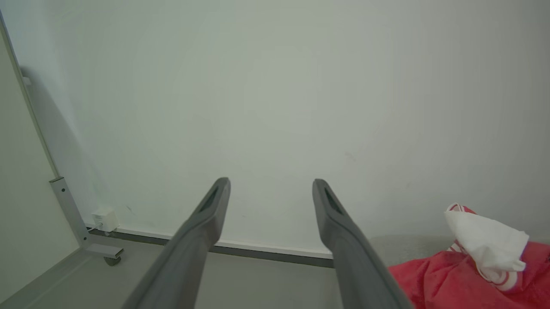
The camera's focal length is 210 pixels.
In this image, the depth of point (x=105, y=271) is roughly 81 centimeters.
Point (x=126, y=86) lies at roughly 68 centimeters from the camera.
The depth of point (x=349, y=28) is 49 centimeters.
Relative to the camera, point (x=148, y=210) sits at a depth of 88 centimeters.
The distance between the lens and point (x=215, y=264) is 82 centimeters.
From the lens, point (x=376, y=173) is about 61 centimeters away.
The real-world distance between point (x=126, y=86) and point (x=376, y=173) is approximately 84 centimeters.
